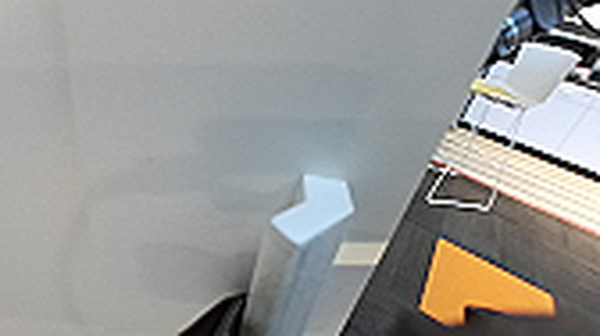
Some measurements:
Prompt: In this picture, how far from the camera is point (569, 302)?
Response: 172.3 centimetres.

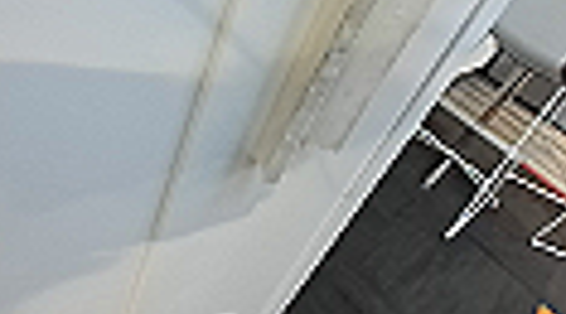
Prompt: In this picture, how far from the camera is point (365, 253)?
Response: 160.5 centimetres.

